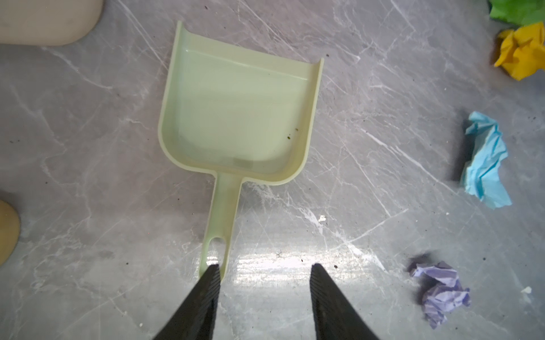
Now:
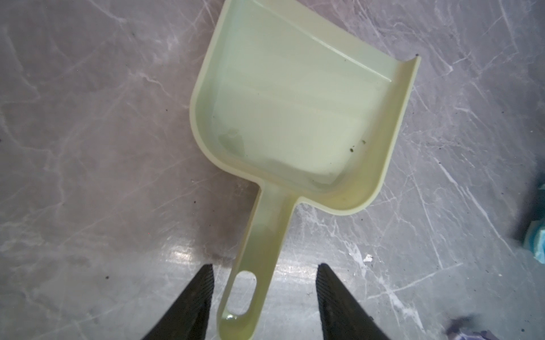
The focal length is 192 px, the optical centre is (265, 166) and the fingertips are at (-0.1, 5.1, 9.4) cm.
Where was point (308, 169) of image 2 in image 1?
[258, 159]
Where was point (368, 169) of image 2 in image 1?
[299, 146]
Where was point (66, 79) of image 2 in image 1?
[81, 134]
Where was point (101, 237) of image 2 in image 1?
[119, 235]
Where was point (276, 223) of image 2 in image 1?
[230, 199]
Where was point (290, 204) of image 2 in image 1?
[238, 183]
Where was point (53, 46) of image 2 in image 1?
[70, 114]
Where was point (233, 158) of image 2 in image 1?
[197, 162]
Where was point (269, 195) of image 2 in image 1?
[222, 181]
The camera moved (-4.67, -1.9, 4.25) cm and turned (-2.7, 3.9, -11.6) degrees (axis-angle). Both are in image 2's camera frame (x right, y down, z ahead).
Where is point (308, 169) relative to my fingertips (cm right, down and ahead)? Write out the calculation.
Same point in image 1: (258, 159)
Lens distortion: small
Without the rotation = (258, 159) rotated by (2.7, -3.9, 11.6) degrees = (247, 147)
Disparity in x = 247 - 308 = -61 px
Pixels from centre = 247 - 265 = -18 px
Depth = (focal length × move right - pixels from centre × move ahead) / disparity = (192 × (-4.67) - (-18) × 4.25) / (-61) = (-896.64 - (-76.5)) / (-61) = -820.14 / (-61) = 13.4 cm
Right of the camera = (x - centre x) × depth / focal length = (308 - 265) × 13.4 / 192 = 3.0 cm
Down from the camera = (y - centre y) × depth / focal length = (169 - 166) × 13.4 / 192 = 0.2 cm
Offset = (right, down, depth) - fingertips = (3.0, 0.2, 13.4) - (-0.1, 5.1, 9.4) = (3.1, -4.9, 4.0) cm
Between the fingers? no
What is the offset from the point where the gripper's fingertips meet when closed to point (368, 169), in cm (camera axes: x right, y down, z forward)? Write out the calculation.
Same point in image 1: (299, 146)
Lens distortion: small
Without the rotation = (299, 146) rotated by (2.7, -3.9, 11.6) degrees = (290, 143)
Disparity in x = 290 - 368 = -78 px
Pixels from centre = 290 - 265 = 25 px
Depth = (focal length × move right - pixels from centre × move ahead) / disparity = (192 × (-4.67) - 25 × 4.25) / (-78) = (-896.64 - 106.25) / (-78) = -1002.89 / (-78) = 12.9 cm
Right of the camera = (x - centre x) × depth / focal length = (368 - 265) × 12.9 / 192 = 6.9 cm
Down from the camera = (y - centre y) × depth / focal length = (169 - 166) × 12.9 / 192 = 0.2 cm
Offset = (right, down, depth) - fingertips = (6.9, 0.2, 12.9) - (-0.1, 5.1, 9.4) = (7.0, -4.9, 3.5) cm
Between the fingers? no
